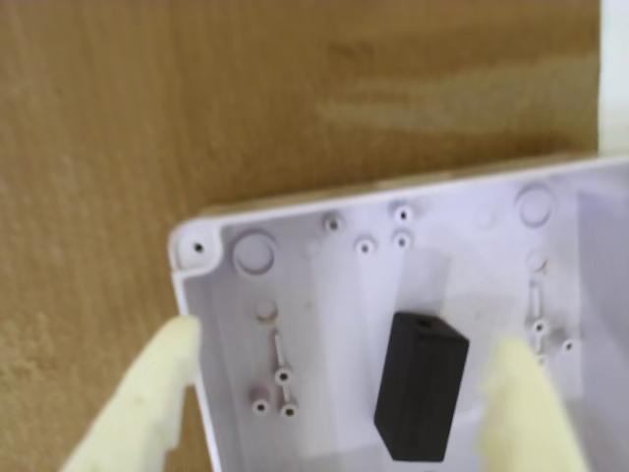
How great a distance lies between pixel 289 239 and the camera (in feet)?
0.681
